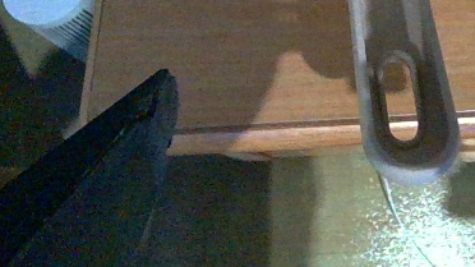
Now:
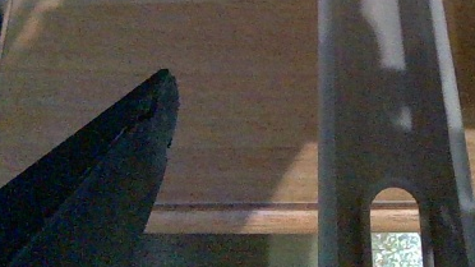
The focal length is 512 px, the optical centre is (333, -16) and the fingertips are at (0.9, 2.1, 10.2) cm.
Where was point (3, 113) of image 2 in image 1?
[102, 68]
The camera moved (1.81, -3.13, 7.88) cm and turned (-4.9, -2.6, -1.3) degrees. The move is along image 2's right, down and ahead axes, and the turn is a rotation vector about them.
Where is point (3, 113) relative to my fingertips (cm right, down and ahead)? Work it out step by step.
In image 1: (102, 68)
Lens distortion: small
Corrected for the turn = (102, 68) rotated by (4.9, 2.6, 1.3) degrees = (130, 18)
Shift in x = 130 - 3 = 127 px
Pixels from centre = 130 - 333 = -203 px
Depth = (focal length · move right - pixels from centre · move ahead) / shift = (512 · 1.81 - (-203) · 7.88) / 127 = (926.72 - (-1599.64)) / 127 = 2526.36 / 127 = 19.9 cm
Right of the camera ≈ -13.0 cm
Down from the camera ≈ 5.1 cm
Offset = (right, down, depth) - fingertips = (-13.0, 5.1, 19.9) - (0.9, 2.1, 10.2) = (-13.9, 3.0, 9.7) cm
Between the fingers? no
